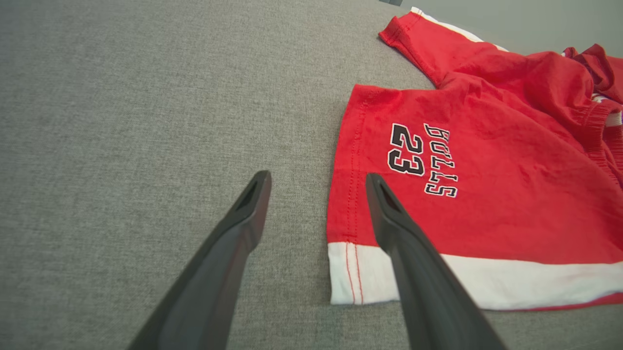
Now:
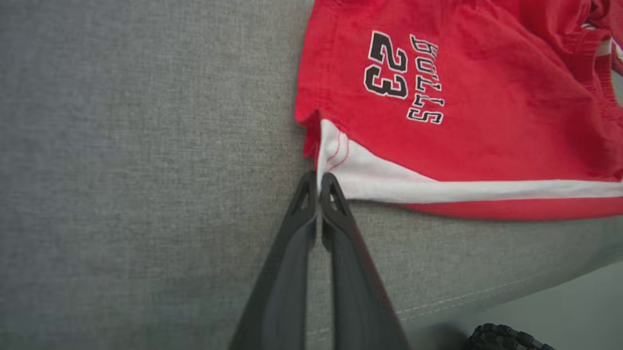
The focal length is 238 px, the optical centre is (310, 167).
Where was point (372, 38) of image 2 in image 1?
[392, 129]
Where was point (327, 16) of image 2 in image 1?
[357, 115]
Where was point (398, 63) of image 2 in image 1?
[415, 146]
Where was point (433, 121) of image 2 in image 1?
[448, 195]
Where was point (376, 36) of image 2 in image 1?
[396, 127]
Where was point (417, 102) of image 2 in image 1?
[433, 178]
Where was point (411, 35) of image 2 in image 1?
[424, 124]
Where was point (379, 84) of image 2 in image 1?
[400, 164]
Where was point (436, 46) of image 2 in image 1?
[447, 131]
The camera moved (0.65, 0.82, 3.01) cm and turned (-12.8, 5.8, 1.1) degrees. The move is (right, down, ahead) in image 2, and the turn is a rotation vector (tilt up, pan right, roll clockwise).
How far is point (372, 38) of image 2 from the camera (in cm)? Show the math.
Same point in image 1: (392, 129)
Lens distortion: small
Without the rotation = (392, 129) rotated by (12.8, -5.8, -1.1) degrees = (369, 72)
Parallax in y = 72 − 38 = 34 px
Pixels from centre = 72 − 167 = -95 px
Depth = (focal length × move down − pixels from centre × move ahead) ÷ parallax = (238 × 0.82 − (-95) × 3.01) ÷ 34 = (195.16 − (-285.95)) ÷ 34 = 481.11 ÷ 34 = 14.2 cm
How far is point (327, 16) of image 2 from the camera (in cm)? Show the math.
Same point in image 1: (357, 115)
Lens distortion: small
Without the rotation = (357, 115) rotated by (12.8, -5.8, -1.1) degrees = (333, 56)
Parallax in y = 56 − 16 = 40 px
Pixels from centre = 56 − 167 = -111 px
Depth = (focal length × move down − pixels from centre × move ahead) ÷ parallax = (238 × 0.82 − (-111) × 3.01) ÷ 40 = (195.16 − (-334.11)) ÷ 40 = 529.27 ÷ 40 = 13.2 cm
